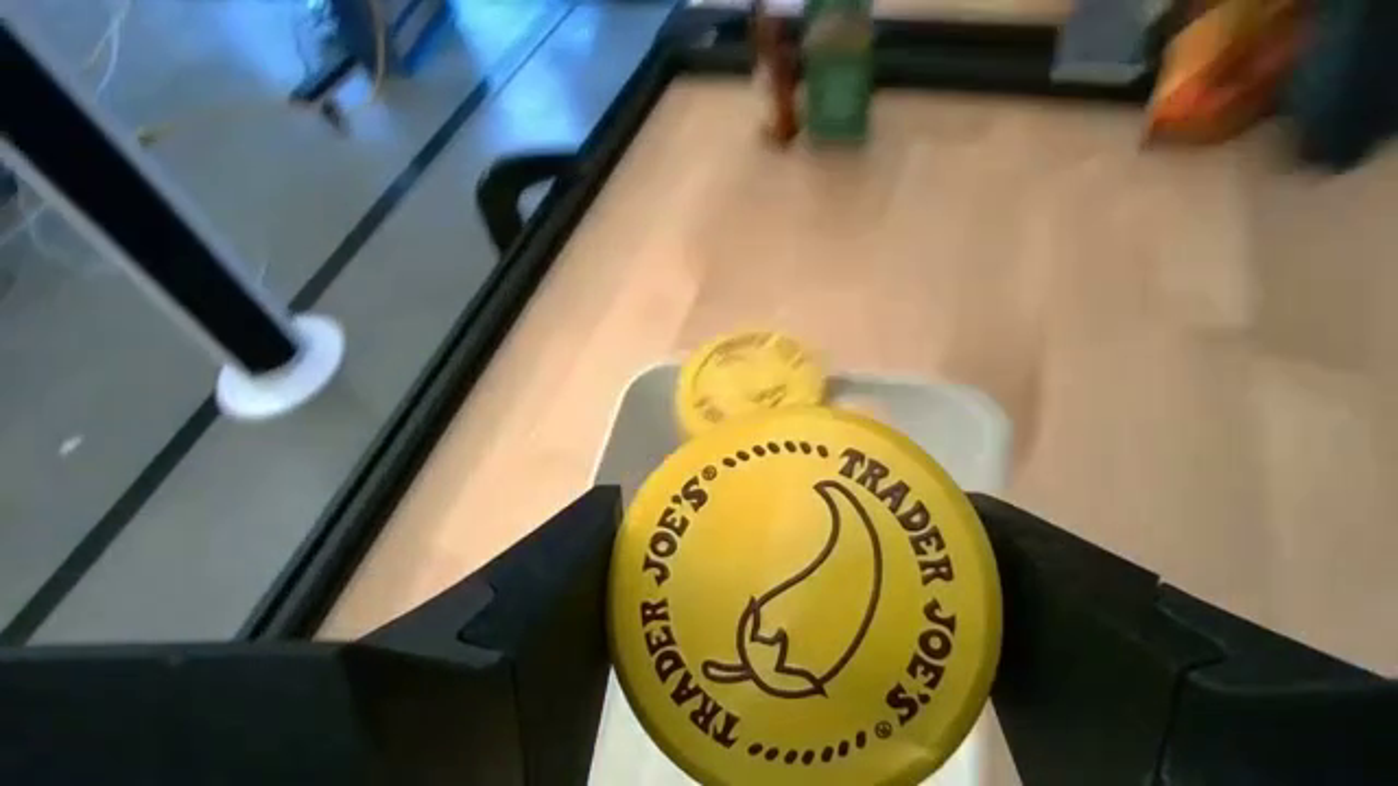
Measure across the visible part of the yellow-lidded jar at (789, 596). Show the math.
Real size ≈ 4.4 cm
Edge pixels: (610, 596), (997, 596)
Size in the image = 997 - 610 = 387 px
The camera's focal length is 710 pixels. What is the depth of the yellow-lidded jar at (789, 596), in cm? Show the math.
Depth = focal length · real size / size in the image = 710 · 4.4 / 387 = 8.1 cm
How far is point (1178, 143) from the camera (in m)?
0.433
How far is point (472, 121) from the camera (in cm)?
225.5
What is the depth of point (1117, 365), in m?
0.345
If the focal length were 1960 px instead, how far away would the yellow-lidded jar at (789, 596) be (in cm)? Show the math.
Depth = focal length · real size / size in the image = 1960 · 4.4 / 387 = 22.3 cm
